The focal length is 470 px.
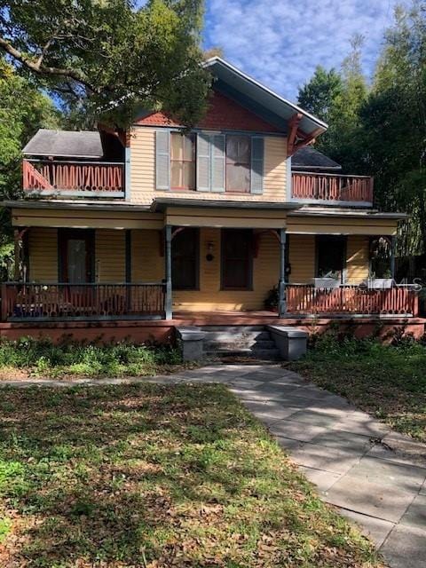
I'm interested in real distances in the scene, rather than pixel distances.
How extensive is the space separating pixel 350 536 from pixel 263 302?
10.8 m

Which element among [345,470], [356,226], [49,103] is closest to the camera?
[345,470]

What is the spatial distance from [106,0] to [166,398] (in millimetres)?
5833

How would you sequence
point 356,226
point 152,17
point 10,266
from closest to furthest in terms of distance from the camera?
point 152,17
point 356,226
point 10,266

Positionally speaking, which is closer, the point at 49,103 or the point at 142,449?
the point at 142,449

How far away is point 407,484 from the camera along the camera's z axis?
13.4ft

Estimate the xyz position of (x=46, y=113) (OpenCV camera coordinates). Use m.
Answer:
(-7.96, -8.17, 22.38)

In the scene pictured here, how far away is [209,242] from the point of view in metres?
13.6

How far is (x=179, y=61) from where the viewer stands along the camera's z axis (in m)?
7.25

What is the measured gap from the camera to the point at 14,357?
9141 mm

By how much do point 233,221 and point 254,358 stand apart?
3.38 metres

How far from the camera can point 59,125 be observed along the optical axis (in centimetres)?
2584

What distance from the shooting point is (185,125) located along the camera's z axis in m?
8.20

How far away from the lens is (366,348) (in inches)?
428

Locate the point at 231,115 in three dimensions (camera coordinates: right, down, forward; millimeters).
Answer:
(510, -4713, 13109)

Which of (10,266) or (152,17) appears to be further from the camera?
(10,266)

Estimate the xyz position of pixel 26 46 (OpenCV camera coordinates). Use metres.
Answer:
(-2.94, -3.73, 7.35)

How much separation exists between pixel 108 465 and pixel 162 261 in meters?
9.48

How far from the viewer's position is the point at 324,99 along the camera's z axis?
113 feet

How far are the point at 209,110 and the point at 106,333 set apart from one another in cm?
676

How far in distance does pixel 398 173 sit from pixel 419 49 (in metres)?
4.56

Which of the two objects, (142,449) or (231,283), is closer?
(142,449)

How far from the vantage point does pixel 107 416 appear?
5.62 metres
